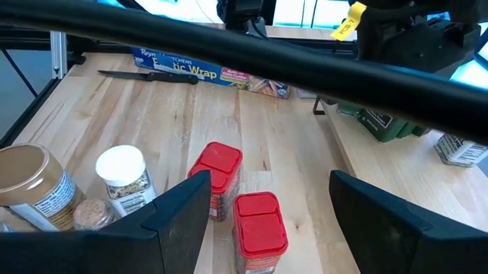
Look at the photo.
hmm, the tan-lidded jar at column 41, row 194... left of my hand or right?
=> The tan-lidded jar at column 41, row 194? left.
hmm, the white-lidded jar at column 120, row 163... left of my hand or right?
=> The white-lidded jar at column 120, row 163? left.
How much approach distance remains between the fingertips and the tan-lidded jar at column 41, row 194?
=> Looks like 107 mm.
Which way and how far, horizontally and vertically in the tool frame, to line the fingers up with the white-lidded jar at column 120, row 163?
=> Move 140 mm to the left and 55 mm down.
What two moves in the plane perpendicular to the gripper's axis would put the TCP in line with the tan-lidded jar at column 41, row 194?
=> To line the gripper up with the tan-lidded jar at column 41, row 194 in its own frame, it should move 211 mm to the left and 79 mm down.
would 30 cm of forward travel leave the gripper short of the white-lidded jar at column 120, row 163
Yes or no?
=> No.
